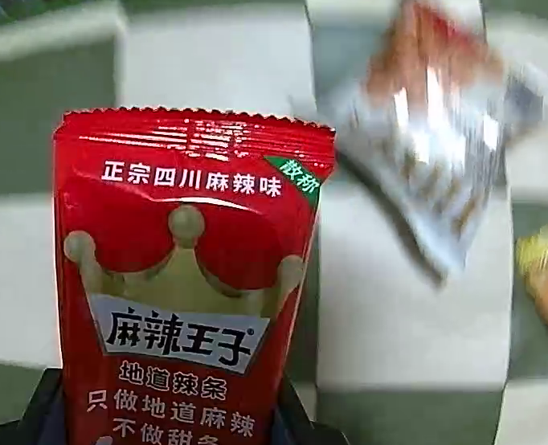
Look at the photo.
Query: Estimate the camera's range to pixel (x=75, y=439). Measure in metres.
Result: I'd say 0.094 metres.
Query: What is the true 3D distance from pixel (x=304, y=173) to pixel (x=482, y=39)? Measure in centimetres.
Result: Straight line: 15.1 centimetres.
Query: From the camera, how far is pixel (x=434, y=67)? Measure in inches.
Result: Depth: 7.6 inches.
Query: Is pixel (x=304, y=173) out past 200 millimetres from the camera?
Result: no
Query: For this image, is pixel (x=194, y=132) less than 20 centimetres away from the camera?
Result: yes
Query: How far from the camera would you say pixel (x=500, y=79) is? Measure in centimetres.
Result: Its depth is about 19.1 centimetres.
